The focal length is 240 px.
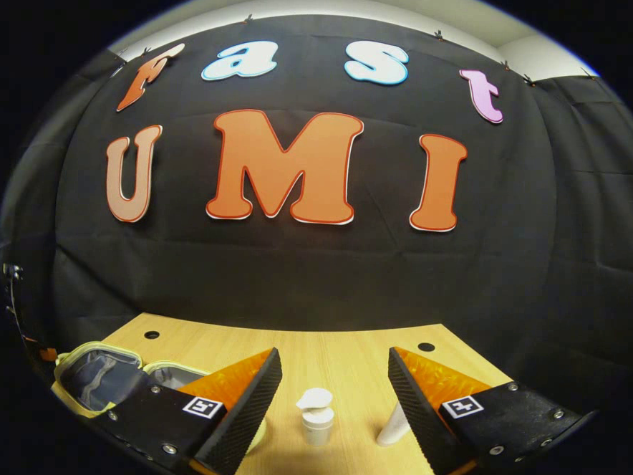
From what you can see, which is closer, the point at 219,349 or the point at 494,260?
the point at 219,349

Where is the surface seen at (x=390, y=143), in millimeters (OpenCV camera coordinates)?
(185, -276, 525)

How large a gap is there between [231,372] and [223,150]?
55.0cm

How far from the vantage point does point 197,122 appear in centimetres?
48.2

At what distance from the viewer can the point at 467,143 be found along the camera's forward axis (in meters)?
0.54

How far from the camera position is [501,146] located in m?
0.54

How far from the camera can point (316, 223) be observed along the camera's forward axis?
1.838 ft

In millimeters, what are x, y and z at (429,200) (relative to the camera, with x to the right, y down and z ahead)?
(304, -117, 567)

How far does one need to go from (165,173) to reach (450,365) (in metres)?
0.98

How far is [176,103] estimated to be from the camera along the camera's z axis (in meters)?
0.46

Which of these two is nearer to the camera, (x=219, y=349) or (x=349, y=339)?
(x=219, y=349)

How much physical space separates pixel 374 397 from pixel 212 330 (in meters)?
0.51

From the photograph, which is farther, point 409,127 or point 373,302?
point 373,302

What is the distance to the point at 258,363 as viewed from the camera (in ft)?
0.38

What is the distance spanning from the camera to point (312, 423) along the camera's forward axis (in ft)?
0.72

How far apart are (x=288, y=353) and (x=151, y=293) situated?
1.584 feet

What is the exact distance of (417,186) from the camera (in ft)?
1.83
